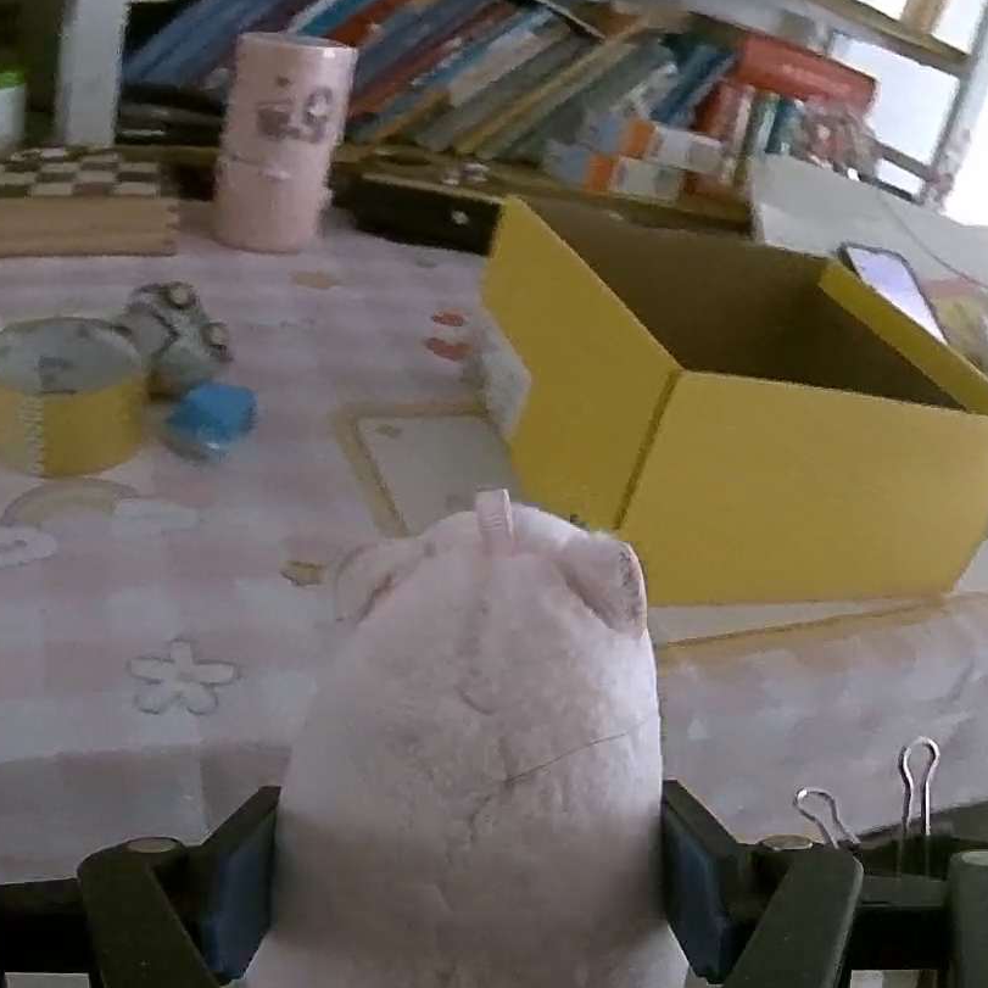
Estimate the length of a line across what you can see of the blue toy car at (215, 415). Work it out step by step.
Real size ≈ 4.8 cm
Endpoints: (173, 451), (248, 388)
Size in the image = √((248 - 173)² + (451 - 388)²) = 98 px
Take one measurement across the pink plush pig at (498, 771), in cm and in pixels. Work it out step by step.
Real size ≈ 5.3 cm
Endpoints: (287, 765), (661, 777)
Size in the image = √((661 - 287)² + (777 - 765)²) = 374 px
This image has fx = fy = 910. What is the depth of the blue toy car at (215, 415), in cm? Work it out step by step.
Depth = focal length × real size / size in the image = 910 × 4.8 / 98 = 44.6 cm
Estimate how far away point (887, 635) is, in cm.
43.7
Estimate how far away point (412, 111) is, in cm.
81.9
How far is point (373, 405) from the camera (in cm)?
49.6
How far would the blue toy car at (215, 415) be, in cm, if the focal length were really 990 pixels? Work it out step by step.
Depth = focal length × real size / size in the image = 990 × 4.8 / 98 = 48.5 cm
